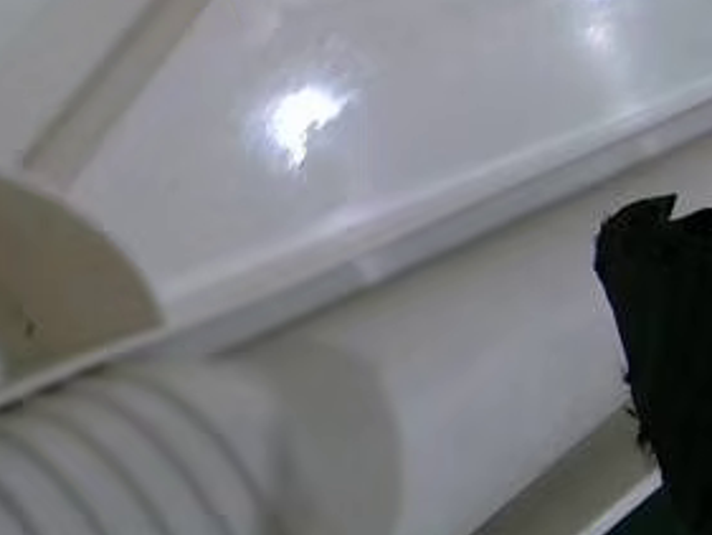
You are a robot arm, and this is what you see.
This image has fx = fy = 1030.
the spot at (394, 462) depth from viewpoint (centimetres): 12.8
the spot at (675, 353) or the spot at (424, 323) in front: spot at (675, 353)
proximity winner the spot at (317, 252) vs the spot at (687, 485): spot at (687, 485)
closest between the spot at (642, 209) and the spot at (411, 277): spot at (642, 209)
